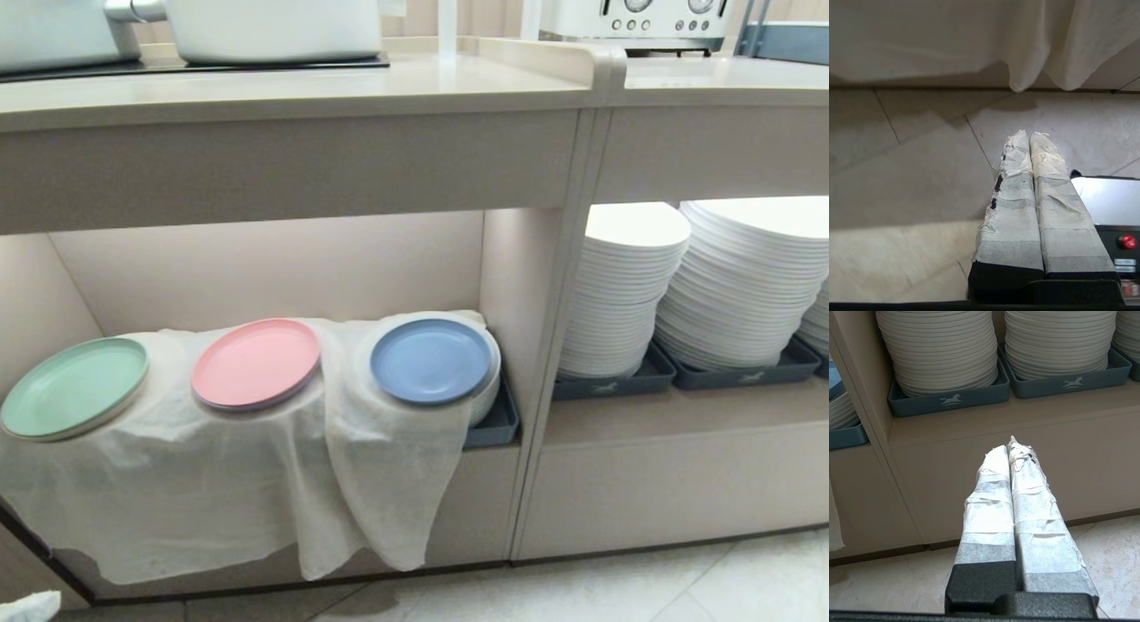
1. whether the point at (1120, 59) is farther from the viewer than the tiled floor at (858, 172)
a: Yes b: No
b
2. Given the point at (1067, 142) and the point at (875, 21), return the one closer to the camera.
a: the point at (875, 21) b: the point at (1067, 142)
a
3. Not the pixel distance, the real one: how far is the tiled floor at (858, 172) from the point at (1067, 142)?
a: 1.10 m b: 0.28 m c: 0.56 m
c
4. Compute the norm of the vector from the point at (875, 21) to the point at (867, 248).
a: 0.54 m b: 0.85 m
a
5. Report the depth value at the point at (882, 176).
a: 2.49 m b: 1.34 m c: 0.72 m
c
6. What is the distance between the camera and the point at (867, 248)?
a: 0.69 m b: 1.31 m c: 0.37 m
a
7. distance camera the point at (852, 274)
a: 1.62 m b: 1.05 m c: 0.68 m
c
